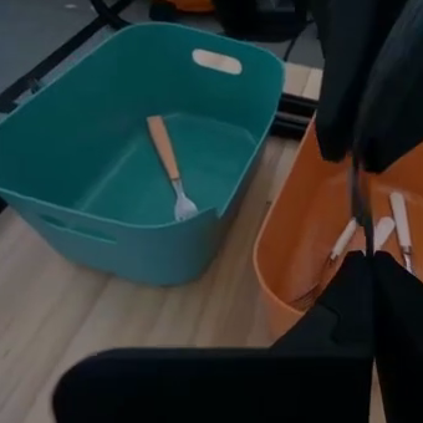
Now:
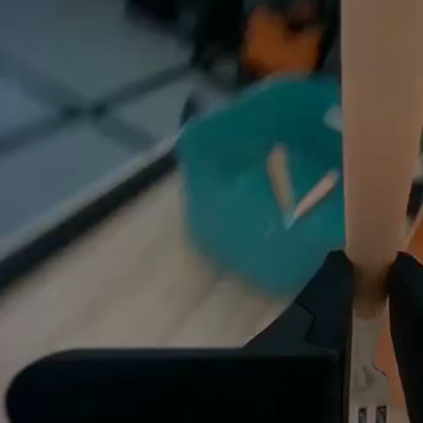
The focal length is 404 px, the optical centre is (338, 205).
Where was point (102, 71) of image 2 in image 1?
[3, 53]
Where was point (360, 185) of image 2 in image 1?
moved
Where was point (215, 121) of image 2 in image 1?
[38, 113]
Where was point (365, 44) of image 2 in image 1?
moved
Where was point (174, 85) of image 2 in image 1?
[89, 48]
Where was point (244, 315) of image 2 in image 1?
[138, 314]
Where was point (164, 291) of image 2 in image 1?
[43, 315]
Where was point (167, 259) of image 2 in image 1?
[42, 277]
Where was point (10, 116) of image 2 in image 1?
out of view
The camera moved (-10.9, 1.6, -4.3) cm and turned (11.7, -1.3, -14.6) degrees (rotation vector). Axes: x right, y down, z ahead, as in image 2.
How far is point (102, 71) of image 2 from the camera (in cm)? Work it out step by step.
Match in image 1: (3, 53)
Lens distortion: too large to triangulate
Estimated depth: about 207.1 cm
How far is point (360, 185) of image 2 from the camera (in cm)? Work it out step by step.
Match in image 1: it moved, so can't triangulate
Estimated depth: about 8.4 cm
